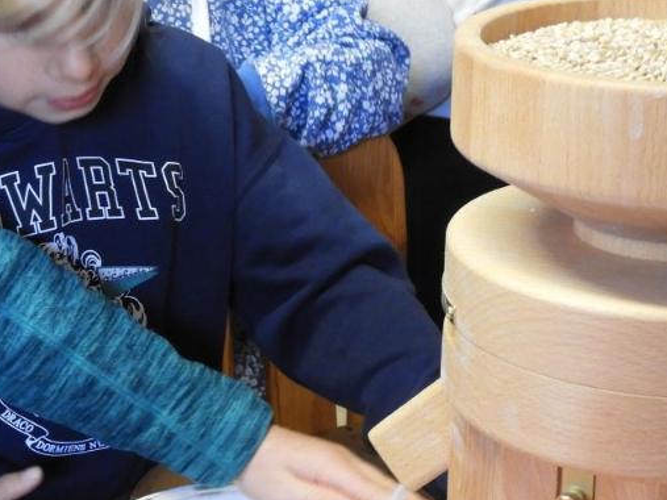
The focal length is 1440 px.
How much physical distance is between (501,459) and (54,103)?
19.3 inches

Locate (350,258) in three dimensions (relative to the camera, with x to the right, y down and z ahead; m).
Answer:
(0.01, 0.01, 1.15)

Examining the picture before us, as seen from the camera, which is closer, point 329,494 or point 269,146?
point 329,494

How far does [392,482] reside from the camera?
94 cm

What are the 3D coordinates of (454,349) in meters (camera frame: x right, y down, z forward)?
(0.06, 0.05, 0.68)

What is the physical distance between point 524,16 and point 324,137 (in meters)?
0.71

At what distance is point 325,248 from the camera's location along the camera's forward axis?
1.16 metres

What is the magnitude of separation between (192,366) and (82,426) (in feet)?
0.28

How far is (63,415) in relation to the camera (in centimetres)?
94

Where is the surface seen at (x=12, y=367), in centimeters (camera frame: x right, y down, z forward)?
(-21, 8, 92)

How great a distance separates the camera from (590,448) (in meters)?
0.62

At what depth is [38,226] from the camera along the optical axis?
1051 millimetres

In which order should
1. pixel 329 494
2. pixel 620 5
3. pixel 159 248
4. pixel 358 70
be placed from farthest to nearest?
pixel 358 70
pixel 159 248
pixel 329 494
pixel 620 5

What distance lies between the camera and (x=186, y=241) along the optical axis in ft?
3.73

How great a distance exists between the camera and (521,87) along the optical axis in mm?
585

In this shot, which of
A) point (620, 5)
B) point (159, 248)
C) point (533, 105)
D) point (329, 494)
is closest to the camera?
point (533, 105)

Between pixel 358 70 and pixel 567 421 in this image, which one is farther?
pixel 358 70

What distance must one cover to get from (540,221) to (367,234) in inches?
18.8

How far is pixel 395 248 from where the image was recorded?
1.35 meters

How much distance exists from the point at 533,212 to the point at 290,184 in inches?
18.6

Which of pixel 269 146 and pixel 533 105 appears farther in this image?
pixel 269 146

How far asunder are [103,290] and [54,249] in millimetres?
54

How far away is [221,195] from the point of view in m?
1.15
